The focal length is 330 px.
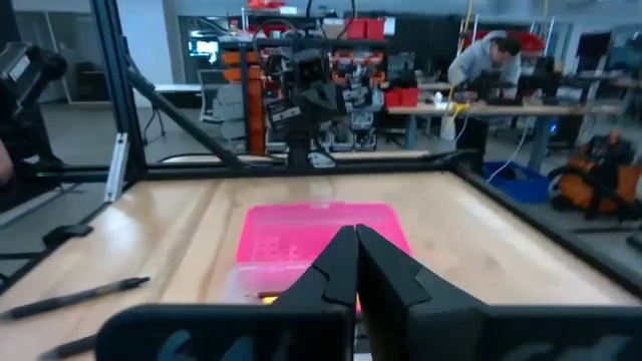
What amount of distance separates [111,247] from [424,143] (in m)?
2.716

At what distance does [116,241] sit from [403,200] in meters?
0.482

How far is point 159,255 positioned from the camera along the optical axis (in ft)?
1.454

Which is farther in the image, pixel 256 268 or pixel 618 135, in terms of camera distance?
pixel 618 135

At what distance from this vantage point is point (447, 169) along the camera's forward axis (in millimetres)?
774

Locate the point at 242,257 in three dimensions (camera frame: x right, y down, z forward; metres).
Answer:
(-0.104, 0.097, 0.418)

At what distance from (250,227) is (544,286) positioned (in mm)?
387

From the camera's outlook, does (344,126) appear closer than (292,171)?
No

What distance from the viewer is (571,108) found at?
2531 mm

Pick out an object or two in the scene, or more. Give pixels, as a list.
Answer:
- person (487, 62)

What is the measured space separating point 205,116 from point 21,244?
1.814 m

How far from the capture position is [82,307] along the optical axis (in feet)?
1.149

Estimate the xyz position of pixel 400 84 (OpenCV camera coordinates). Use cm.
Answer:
(55.5, -68.9, 231.1)

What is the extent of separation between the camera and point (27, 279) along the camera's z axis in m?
0.391

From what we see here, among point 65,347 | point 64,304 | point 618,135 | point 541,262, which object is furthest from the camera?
point 618,135

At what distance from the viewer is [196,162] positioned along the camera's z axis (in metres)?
0.765

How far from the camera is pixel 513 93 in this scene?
253.2cm

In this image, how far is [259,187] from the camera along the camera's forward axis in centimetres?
67.7
